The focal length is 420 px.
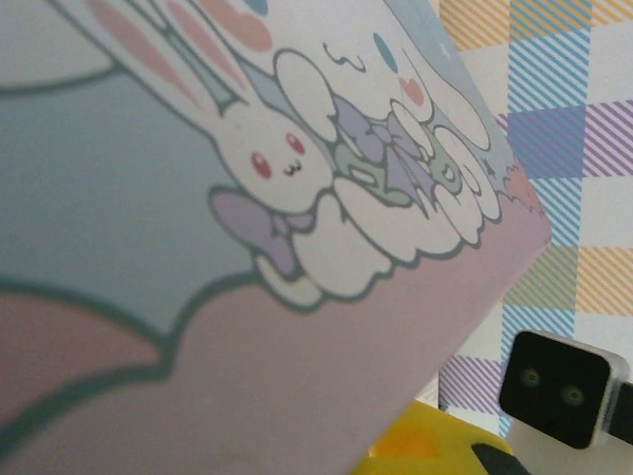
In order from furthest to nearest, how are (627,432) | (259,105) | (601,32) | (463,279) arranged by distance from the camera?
1. (601,32)
2. (627,432)
3. (463,279)
4. (259,105)

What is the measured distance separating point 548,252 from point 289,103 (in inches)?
22.97

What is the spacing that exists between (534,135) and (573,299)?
8.76 inches

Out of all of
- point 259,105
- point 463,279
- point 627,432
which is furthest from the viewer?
point 627,432

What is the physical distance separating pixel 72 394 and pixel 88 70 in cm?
3.7

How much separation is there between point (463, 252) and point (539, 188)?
21.11 inches

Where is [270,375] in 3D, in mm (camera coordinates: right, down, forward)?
(-6, 17, 51)

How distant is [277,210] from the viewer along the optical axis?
0.196ft

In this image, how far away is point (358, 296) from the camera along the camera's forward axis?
65mm

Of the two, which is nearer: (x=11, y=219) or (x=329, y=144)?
(x=11, y=219)

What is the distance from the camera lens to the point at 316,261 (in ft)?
0.202

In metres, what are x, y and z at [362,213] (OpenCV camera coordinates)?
(0.008, -0.004, 0.072)

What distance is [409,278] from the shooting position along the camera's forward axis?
0.243 ft

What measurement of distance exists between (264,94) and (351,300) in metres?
0.035

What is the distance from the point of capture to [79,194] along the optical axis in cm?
4.5

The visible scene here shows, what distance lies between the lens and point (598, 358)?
17.3 cm

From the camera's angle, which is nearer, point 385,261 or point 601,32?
point 385,261

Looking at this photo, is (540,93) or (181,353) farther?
(540,93)

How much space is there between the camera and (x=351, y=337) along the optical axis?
0.061 m

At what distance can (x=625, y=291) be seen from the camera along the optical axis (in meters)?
0.521

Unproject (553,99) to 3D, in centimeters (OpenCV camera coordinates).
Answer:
(30.0, -17.5, 52.9)

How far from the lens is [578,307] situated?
549 mm

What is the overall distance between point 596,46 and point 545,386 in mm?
490
